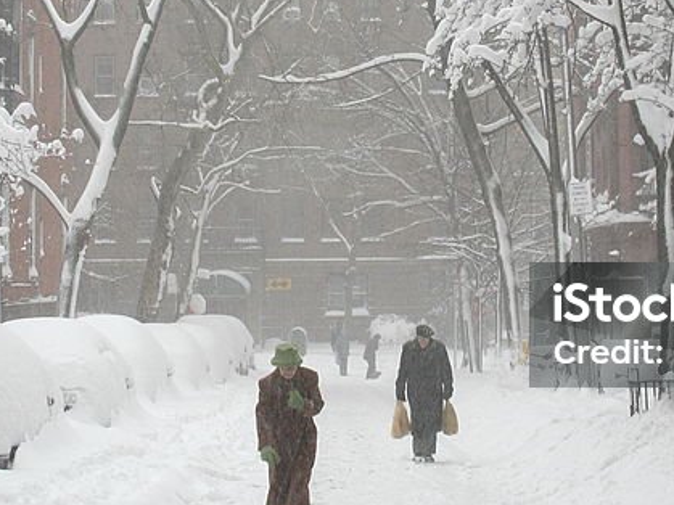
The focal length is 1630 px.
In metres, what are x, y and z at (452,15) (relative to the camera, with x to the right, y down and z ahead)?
(1.47, -3.02, 20.57)

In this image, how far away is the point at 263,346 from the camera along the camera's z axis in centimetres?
7756

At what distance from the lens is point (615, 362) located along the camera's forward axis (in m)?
24.2

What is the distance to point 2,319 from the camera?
4330cm

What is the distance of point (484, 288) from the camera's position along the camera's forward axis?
49.1 m

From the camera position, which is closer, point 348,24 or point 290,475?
point 290,475

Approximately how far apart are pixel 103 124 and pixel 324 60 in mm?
17124

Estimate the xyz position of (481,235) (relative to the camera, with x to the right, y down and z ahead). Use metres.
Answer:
(4.04, -0.47, 45.38)

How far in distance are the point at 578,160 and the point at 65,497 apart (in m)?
16.7

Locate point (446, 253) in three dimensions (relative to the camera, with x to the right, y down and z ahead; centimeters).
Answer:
(368, 2, 5482)

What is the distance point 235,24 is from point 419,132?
22.0 feet

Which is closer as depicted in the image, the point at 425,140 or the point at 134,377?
the point at 134,377

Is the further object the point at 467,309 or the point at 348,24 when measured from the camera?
the point at 467,309

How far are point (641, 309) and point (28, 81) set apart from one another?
110 feet

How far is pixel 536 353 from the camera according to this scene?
30584 millimetres

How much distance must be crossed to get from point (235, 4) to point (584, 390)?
55.1 ft

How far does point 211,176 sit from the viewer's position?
4744 cm

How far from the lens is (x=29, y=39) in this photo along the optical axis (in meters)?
52.7

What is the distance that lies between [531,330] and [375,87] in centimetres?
2134

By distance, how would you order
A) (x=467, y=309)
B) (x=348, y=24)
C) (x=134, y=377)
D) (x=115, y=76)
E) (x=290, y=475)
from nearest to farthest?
(x=290, y=475), (x=134, y=377), (x=348, y=24), (x=467, y=309), (x=115, y=76)

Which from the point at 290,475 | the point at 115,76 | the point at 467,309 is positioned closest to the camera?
the point at 290,475

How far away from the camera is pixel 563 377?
27.9 m

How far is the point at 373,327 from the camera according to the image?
5522 cm
